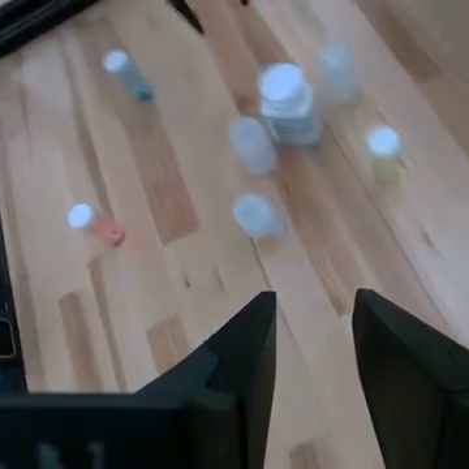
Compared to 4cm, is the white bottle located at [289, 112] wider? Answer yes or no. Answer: Yes
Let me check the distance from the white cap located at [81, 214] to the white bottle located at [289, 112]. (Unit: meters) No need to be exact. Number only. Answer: 0.22
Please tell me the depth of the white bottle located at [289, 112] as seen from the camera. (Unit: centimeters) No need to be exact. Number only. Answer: 38
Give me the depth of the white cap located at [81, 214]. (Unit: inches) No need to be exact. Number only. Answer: 16
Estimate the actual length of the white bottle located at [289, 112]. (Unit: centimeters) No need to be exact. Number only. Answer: 8
